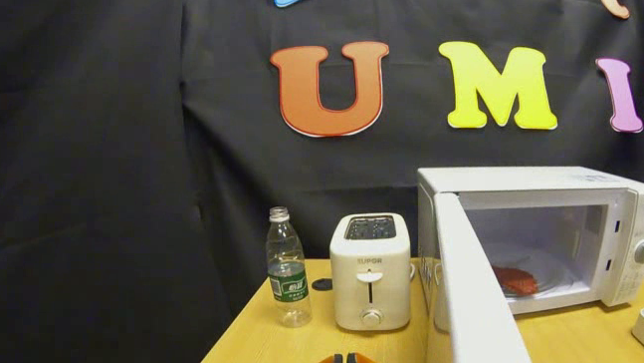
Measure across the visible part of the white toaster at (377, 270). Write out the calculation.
Physical size ≈ 11.4 cm
Edges: (331, 275), (412, 268)
Size in the image = sqrt((412 - 331)^2 + (275 - 268)^2) = 81 px
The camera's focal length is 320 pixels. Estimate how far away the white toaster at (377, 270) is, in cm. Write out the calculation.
Depth = focal length * physical size / size in the image = 320 * 11.4 / 81 = 45.0 cm
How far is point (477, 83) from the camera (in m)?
0.751
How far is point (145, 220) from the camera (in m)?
0.622
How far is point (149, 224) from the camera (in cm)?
63.1
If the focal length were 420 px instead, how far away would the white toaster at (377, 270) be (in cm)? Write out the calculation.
Depth = focal length * physical size / size in the image = 420 * 11.4 / 81 = 59.1 cm
